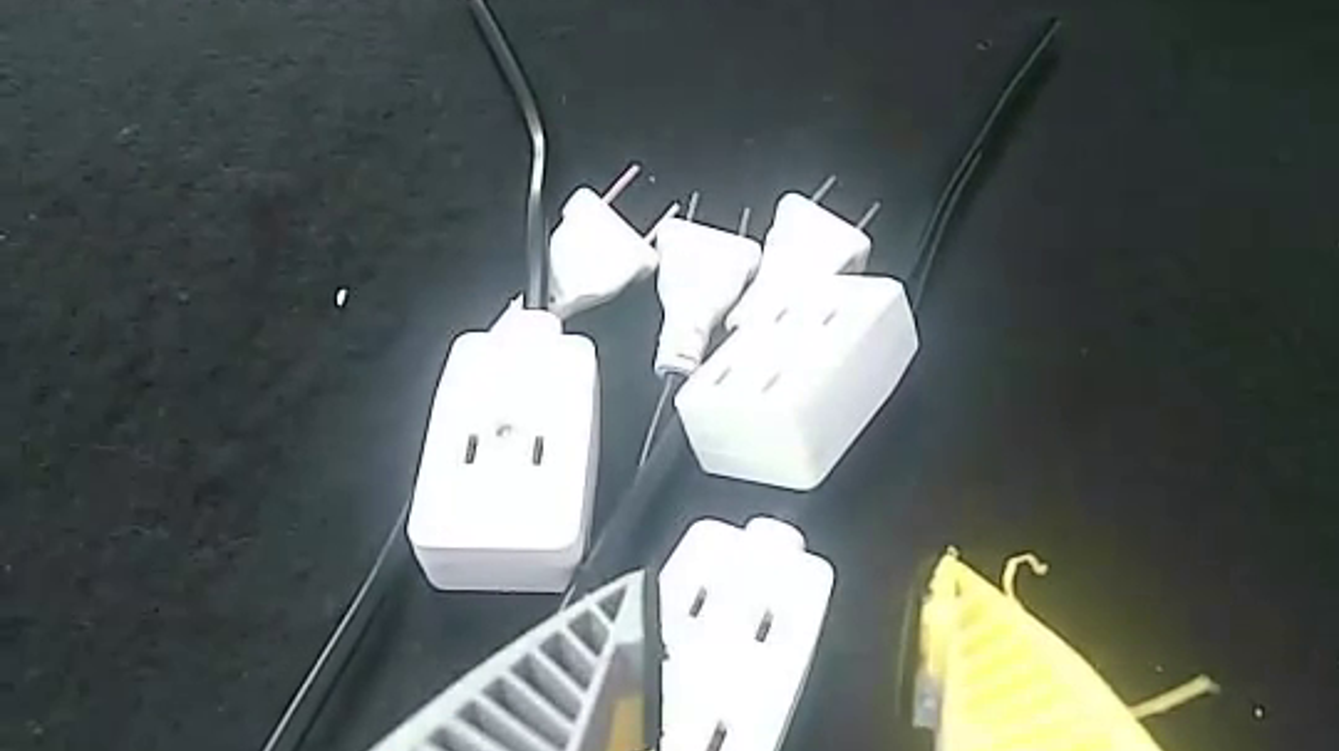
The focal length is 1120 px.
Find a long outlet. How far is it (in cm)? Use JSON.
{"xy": [507, 447], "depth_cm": 20.3}
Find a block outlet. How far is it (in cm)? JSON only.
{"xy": [794, 373], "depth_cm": 20.9}
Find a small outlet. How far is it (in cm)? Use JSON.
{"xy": [730, 695], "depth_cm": 17.6}
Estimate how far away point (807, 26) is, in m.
0.332
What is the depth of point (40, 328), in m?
0.237
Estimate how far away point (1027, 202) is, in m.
0.293
